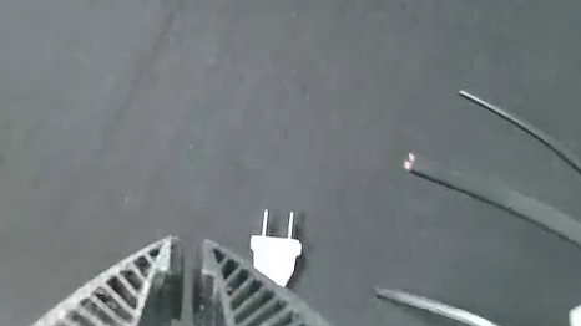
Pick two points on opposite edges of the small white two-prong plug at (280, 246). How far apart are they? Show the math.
Actual span: about 2.4 cm
Endpoints: (252, 236), (299, 253)
Apparent span = sqrt((299 - 252)^2 + (253 - 236)^2) = 50 px
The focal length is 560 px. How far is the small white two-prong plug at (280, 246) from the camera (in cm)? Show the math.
Distance = focal length * actual span / apparent span = 560 * 2.4 / 50 = 26.9 cm
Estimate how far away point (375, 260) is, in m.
0.263
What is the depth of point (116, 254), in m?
0.291
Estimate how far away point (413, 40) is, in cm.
29.3
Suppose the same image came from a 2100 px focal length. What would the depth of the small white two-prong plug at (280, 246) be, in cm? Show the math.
Distance = focal length * actual span / apparent span = 2100 * 2.4 / 50 = 100.8 cm
